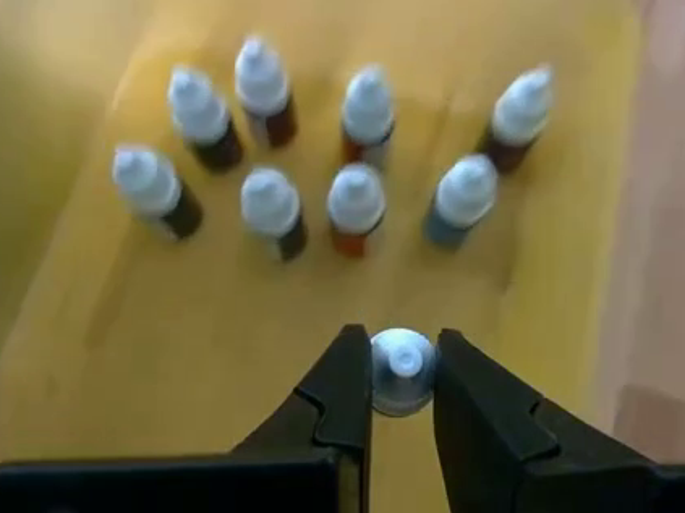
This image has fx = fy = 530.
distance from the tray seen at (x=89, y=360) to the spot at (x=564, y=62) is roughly 22.4 cm
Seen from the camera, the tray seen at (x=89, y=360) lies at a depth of 19.0 cm.
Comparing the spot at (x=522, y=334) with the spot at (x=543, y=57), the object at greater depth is the spot at (x=543, y=57).
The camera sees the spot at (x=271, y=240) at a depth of 17.4 cm.
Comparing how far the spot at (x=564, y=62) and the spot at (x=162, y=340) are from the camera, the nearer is the spot at (x=162, y=340).
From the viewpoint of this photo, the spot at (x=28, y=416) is 18.5 cm away.
